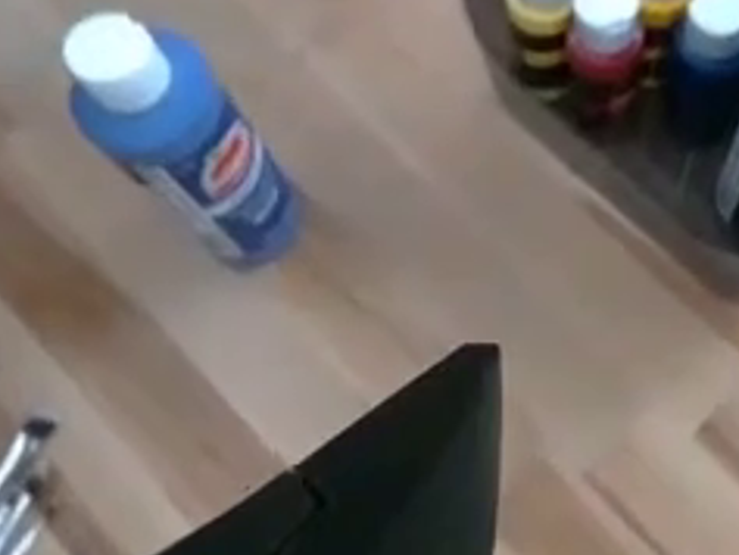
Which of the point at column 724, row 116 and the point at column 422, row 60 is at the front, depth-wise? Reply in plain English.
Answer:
The point at column 724, row 116.
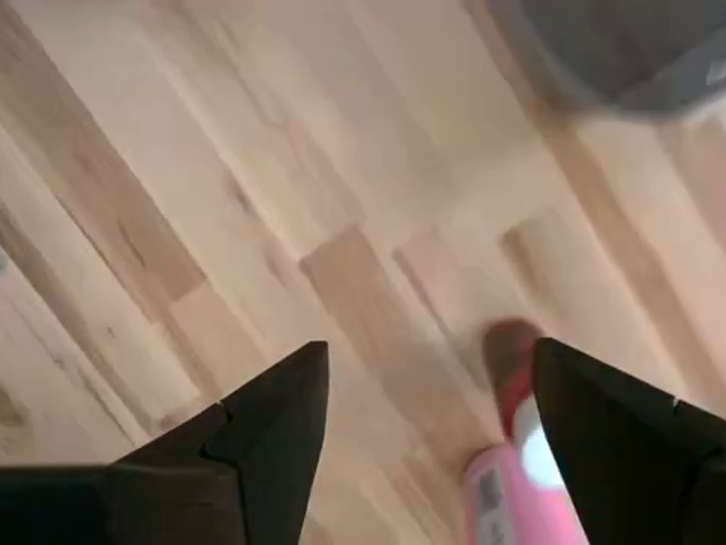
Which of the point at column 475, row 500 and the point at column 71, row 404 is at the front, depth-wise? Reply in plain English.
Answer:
The point at column 475, row 500.
